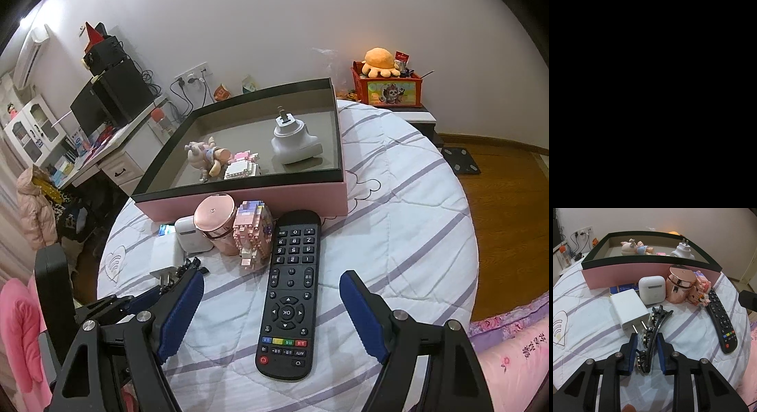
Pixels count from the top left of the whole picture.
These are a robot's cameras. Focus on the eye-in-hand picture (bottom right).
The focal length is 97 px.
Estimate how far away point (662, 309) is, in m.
0.137
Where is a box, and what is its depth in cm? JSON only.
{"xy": [648, 277], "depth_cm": 13.8}
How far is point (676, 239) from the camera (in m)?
0.282
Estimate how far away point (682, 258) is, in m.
0.138
